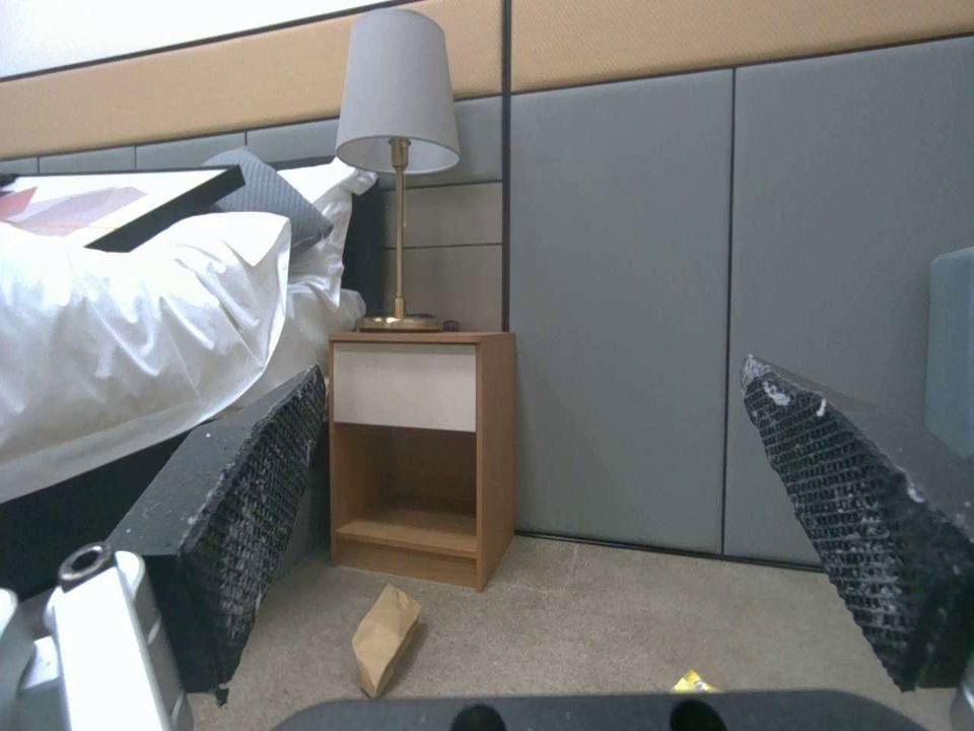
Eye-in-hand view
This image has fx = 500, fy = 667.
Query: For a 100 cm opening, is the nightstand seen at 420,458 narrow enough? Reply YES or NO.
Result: YES.
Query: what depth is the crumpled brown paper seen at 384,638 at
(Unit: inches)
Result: About 31.5 in.
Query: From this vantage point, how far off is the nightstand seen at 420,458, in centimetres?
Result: About 141.1 cm.
